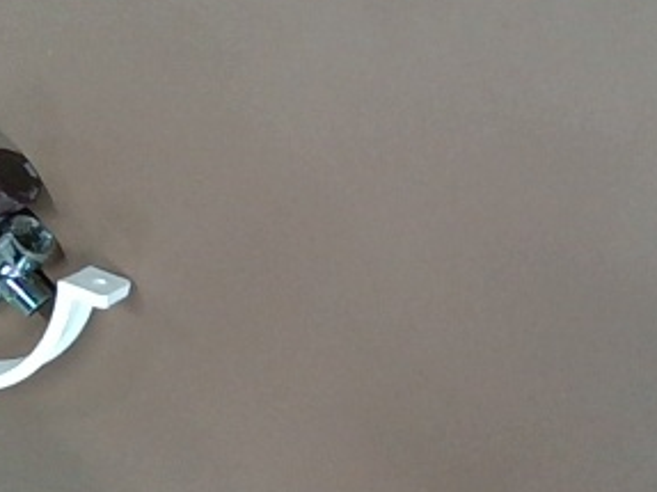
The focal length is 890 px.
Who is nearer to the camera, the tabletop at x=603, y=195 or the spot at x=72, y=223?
Should be the tabletop at x=603, y=195.
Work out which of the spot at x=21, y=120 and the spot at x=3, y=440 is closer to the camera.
The spot at x=21, y=120 is closer to the camera.
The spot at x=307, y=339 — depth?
I'd say 42.7 centimeters.
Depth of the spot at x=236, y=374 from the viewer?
44.4 centimeters or so.
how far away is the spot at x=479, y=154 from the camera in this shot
Looks like 37.5 centimeters.
